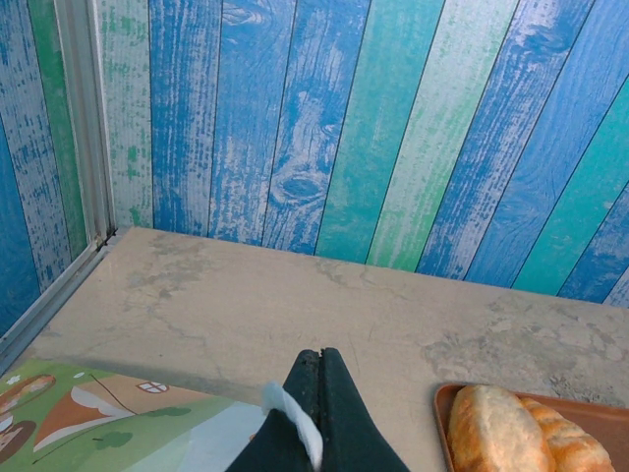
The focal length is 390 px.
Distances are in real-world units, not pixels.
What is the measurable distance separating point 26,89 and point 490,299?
2.375 ft

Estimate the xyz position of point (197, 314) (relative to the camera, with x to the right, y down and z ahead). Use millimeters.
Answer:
(-156, 102, 503)

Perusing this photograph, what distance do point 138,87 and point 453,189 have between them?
508mm

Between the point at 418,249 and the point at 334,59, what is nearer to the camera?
the point at 334,59

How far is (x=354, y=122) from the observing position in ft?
1.893

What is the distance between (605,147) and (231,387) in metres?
0.645

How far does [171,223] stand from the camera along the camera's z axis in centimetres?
66.1

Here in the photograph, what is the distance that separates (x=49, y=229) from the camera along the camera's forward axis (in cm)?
52.8

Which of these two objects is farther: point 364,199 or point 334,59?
point 364,199

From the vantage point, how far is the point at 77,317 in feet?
1.515

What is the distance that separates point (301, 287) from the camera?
0.589m

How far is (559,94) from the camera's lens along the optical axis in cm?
55.2

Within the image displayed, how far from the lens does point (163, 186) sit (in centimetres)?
62.8

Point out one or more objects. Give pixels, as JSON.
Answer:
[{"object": "paper bag", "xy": [118, 433]}]

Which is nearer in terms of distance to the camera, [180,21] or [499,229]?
[180,21]

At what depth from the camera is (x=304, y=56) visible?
0.530m

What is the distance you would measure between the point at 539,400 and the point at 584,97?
0.430 m

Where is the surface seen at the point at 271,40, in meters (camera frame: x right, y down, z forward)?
(-0.061, -0.266, 0.520)
